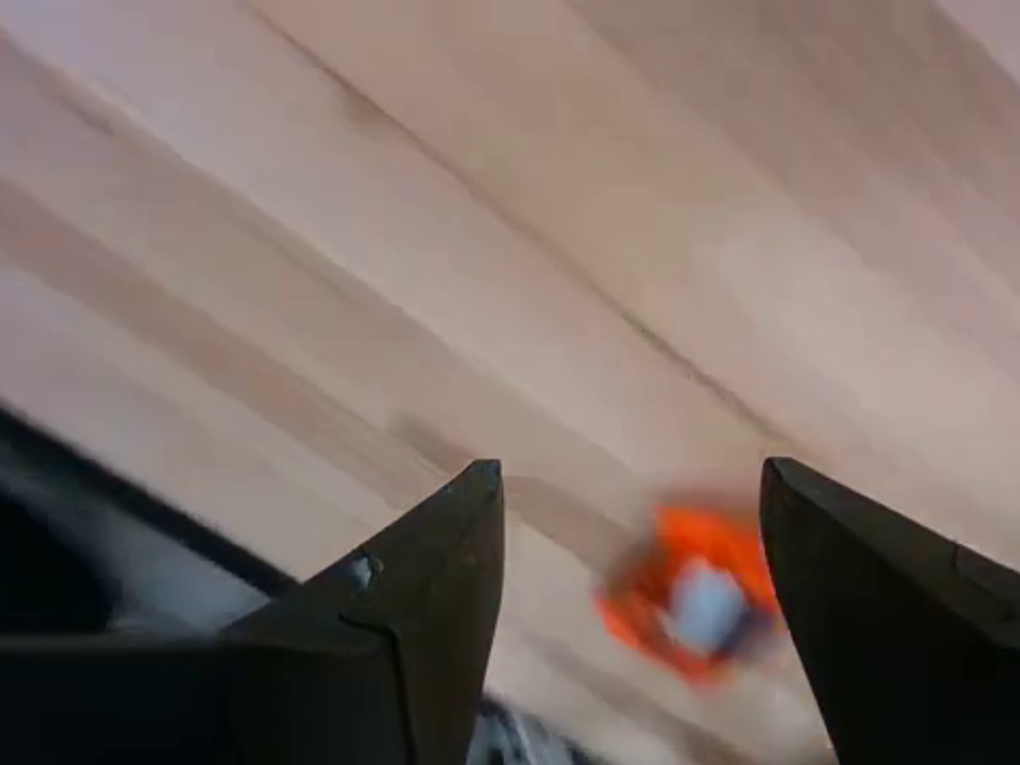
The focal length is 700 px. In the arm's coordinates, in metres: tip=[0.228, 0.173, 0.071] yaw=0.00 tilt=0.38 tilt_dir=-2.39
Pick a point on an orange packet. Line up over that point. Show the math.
Orange packet: pixel (693, 602)
Spot straight below the gripper: (716, 281)
Error right in the picture ~ 0.007 m, ignoring height (the point only appears left of the landing spot because of the viewpoint)
Error up in the picture ~ -0.090 m
Picture right, in the arm's axes = (cos(yaw), sin(yaw)) = (cos(0.00), sin(0.00)) = (1.000, 0.000)
Picture up, in the arm's axes = (-sin(yaw), cos(yaw)) = (0.000, 1.000)
Move = error right * picture right + error up * picture up = 0.007 * (1.000, 0.000) + (-0.090) * (0.000, 1.000) = (0.007, -0.090) m
Target = tip + move = (0.228, 0.173) + (0.007, -0.090) = (0.235, 0.083) m
Length of the move = sqrt(0.007**2 + (-0.090)**2) = 0.090 m
Already lined up (within 0.02 m)? 0.090 >= 0.02, so no
